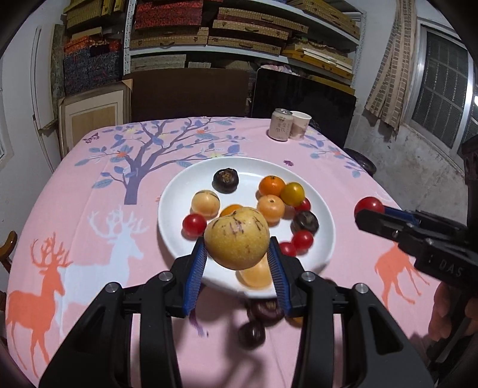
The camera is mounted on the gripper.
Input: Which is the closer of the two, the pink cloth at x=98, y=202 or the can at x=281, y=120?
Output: the pink cloth
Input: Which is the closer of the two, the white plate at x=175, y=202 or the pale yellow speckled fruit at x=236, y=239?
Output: the pale yellow speckled fruit
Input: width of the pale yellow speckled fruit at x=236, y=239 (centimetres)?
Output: 4.0 centimetres
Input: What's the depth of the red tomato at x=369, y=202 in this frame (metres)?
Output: 0.127 metres
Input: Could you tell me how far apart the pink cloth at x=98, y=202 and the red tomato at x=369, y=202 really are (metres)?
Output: 0.372 metres
